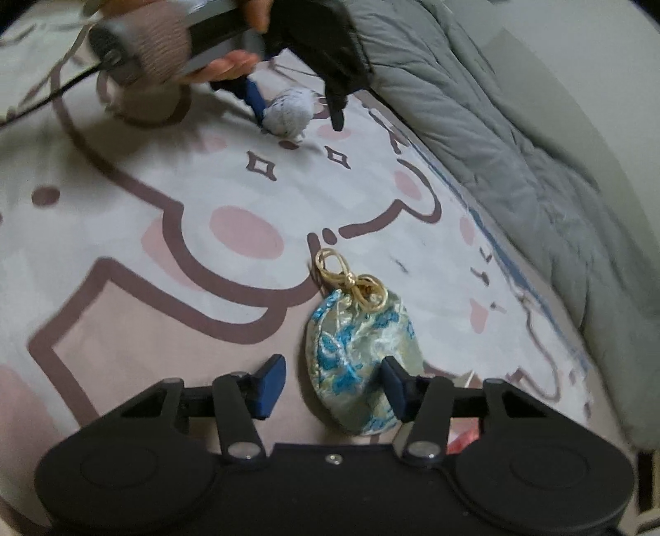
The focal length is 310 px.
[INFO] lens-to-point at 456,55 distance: 64 centimeters
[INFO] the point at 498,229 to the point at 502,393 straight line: 53 centimeters
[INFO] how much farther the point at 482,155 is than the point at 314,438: 37 centimeters
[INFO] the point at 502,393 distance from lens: 8 centimeters
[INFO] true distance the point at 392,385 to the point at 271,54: 24 centimeters
